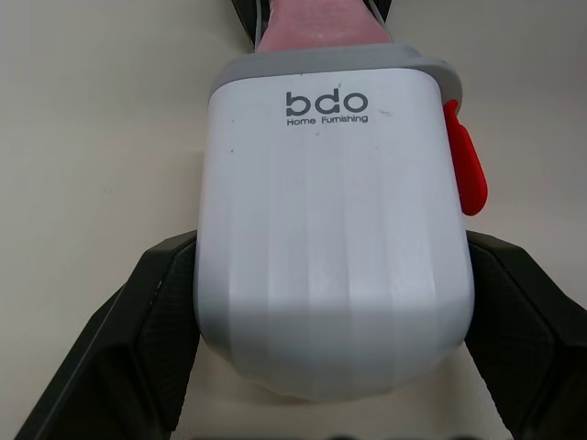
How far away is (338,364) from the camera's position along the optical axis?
6.7 centimetres

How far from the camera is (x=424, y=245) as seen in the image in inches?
2.71

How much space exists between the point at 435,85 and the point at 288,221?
2.09 inches

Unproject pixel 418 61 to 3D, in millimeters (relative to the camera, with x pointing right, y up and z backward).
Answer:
(31, 39, -89)

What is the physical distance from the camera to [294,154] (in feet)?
0.259

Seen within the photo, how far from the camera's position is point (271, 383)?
7.4cm

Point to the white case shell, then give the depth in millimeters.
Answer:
(330, 237), 70 millimeters

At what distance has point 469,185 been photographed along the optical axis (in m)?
0.091

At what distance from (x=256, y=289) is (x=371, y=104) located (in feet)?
0.161

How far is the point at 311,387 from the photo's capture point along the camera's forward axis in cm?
7.1

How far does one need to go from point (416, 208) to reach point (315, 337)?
0.105ft

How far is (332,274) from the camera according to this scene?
6.7 cm

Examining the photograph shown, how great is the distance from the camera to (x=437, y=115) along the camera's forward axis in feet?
0.282

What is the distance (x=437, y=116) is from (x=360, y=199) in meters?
0.031

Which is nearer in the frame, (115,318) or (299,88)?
(115,318)

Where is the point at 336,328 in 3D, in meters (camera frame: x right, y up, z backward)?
(0.007, -0.020, -0.065)
